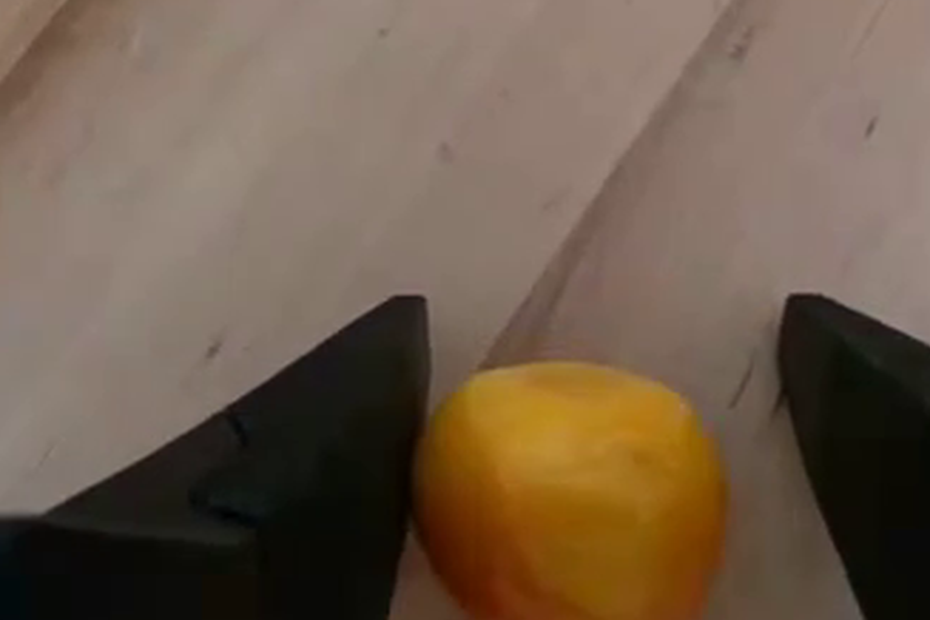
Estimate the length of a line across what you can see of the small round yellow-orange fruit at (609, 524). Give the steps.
Actual size ≈ 2.9 cm
Edges: (419, 524), (726, 524)
Apparent size = 726 − 419 = 307 px
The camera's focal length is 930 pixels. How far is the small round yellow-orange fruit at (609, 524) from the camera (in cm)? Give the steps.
Depth = focal length × actual size ÷ apparent size = 930 × 2.9 ÷ 307 = 8.8 cm
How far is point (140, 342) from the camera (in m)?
0.11
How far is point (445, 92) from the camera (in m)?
0.11
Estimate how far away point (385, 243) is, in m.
0.11
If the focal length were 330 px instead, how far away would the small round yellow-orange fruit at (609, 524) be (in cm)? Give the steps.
Depth = focal length × actual size ÷ apparent size = 330 × 2.9 ÷ 307 = 3.1 cm
